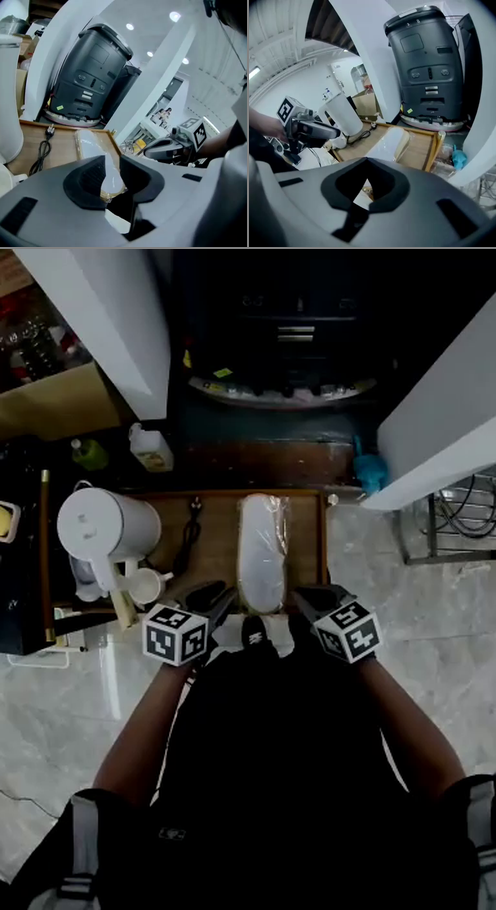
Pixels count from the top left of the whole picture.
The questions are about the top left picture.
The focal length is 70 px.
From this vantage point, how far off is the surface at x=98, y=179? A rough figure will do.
The surface at x=98, y=179 sits about 8 centimeters away.

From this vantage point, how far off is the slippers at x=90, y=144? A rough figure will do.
The slippers at x=90, y=144 sits about 26 centimeters away.

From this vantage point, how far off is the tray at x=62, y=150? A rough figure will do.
The tray at x=62, y=150 sits about 19 centimeters away.

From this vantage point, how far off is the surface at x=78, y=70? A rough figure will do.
The surface at x=78, y=70 sits about 44 centimeters away.

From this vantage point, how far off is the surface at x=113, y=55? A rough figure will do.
The surface at x=113, y=55 sits about 52 centimeters away.

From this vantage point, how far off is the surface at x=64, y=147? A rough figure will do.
The surface at x=64, y=147 sits about 20 centimeters away.

